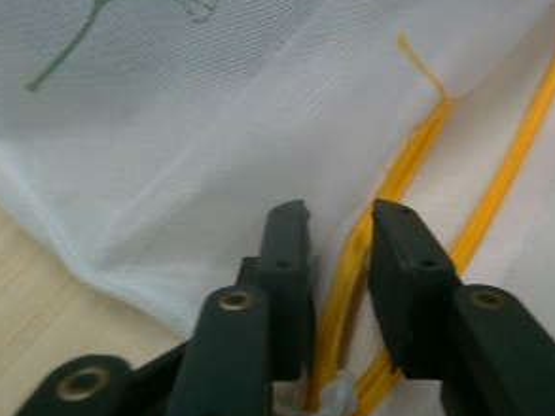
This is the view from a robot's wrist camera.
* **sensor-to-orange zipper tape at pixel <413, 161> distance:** 14.2 cm
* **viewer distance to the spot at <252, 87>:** 13.9 cm
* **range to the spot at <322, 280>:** 11.3 cm
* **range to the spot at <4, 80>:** 14.8 cm
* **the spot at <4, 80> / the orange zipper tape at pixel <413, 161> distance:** 14.6 cm
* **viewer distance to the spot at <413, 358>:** 7.8 cm
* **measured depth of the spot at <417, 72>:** 14.7 cm
